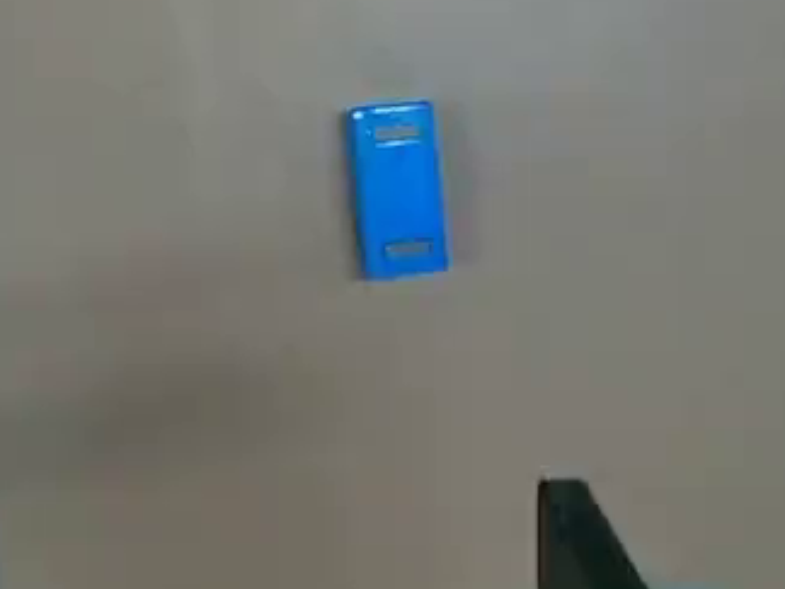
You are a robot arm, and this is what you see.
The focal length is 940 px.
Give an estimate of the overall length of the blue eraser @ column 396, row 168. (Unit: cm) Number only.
10.9
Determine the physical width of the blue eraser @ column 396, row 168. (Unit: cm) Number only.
5.3
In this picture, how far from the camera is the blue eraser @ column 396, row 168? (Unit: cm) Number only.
58.7
